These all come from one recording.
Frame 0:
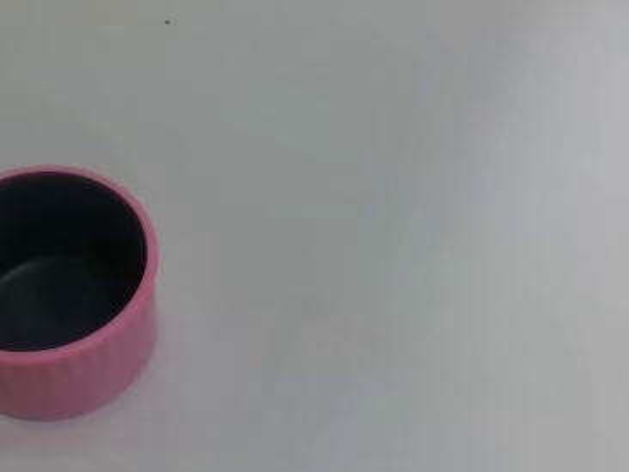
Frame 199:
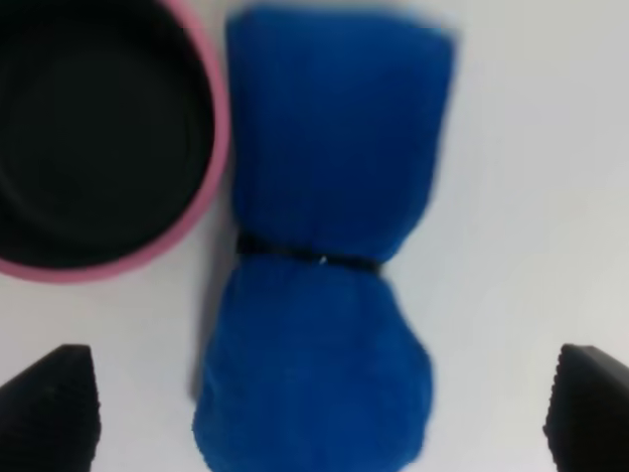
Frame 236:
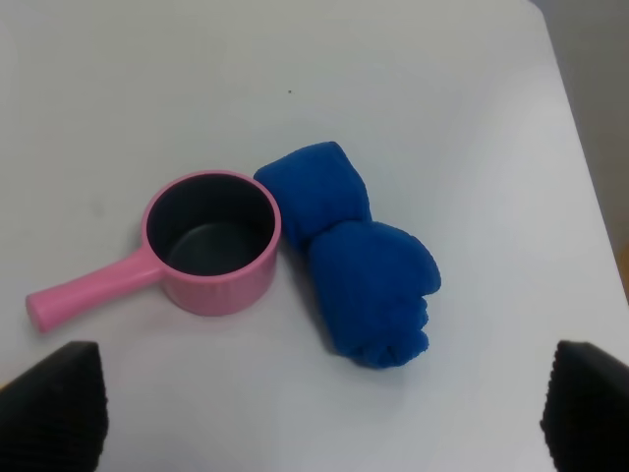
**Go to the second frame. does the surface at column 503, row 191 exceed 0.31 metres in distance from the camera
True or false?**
false

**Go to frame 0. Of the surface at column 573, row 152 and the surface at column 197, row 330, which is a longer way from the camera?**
It would be the surface at column 573, row 152.

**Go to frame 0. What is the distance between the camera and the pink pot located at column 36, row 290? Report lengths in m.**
0.416 metres.

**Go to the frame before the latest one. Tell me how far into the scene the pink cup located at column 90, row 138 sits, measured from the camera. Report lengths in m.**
Somewhere near 0.203 metres.

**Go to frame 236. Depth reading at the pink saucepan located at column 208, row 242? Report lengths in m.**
0.421 metres or so.

